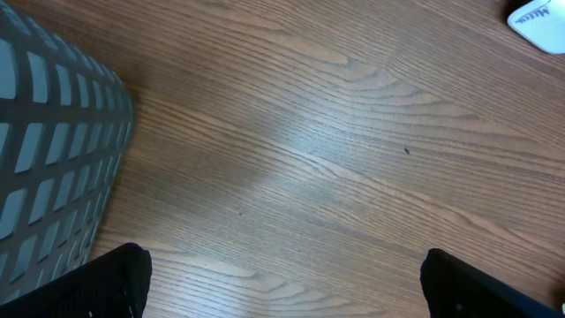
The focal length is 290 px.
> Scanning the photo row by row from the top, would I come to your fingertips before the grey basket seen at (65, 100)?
No.
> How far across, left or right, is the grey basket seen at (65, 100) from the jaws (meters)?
Around 0.123 m to the left.
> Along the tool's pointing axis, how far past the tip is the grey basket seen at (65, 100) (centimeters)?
8.8 cm from the fingertips.
